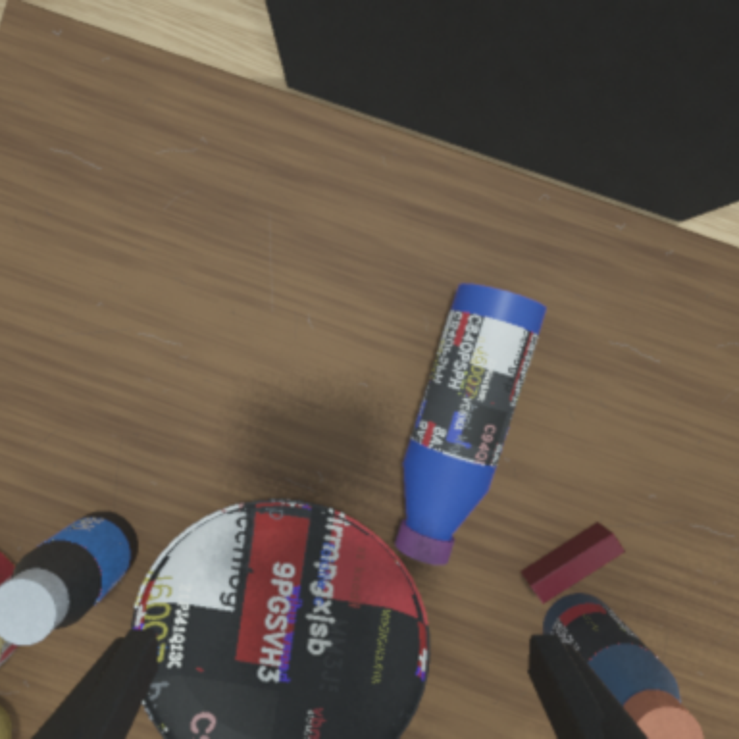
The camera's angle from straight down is 3°.
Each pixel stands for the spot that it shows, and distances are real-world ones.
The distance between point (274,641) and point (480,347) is 0.210m.
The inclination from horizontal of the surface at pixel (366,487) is 0°.
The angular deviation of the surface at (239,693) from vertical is 90°.
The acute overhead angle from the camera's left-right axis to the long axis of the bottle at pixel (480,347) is 73°.
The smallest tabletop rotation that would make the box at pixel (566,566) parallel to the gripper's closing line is 34°.
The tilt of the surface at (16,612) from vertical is 90°.
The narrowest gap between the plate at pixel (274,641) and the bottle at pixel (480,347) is 0.004m.
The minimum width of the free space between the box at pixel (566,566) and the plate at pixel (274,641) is 0.059m.
